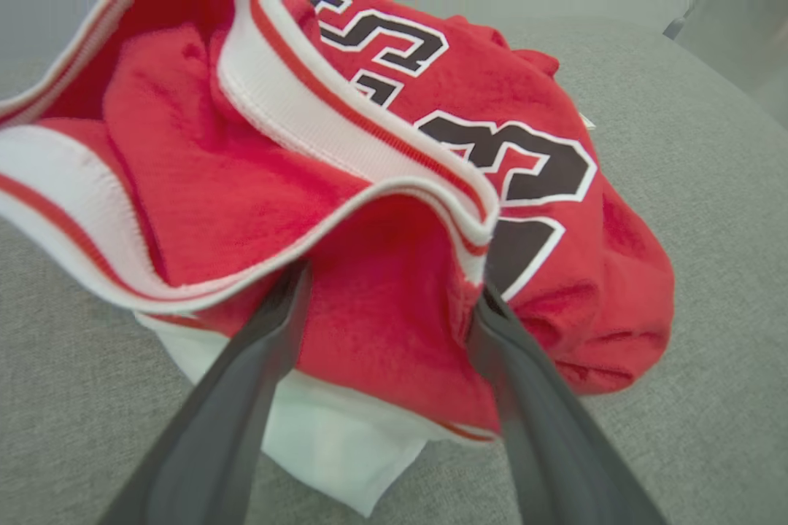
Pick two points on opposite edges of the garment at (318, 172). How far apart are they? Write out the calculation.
Actual span ≈ 22.0 cm
Edges: (49, 71), (671, 304)
Span in the image = √((671 - 49)² + (304 - 71)²) = 664 px
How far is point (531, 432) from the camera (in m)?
0.06
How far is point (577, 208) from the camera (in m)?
0.12
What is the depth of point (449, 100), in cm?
15.5
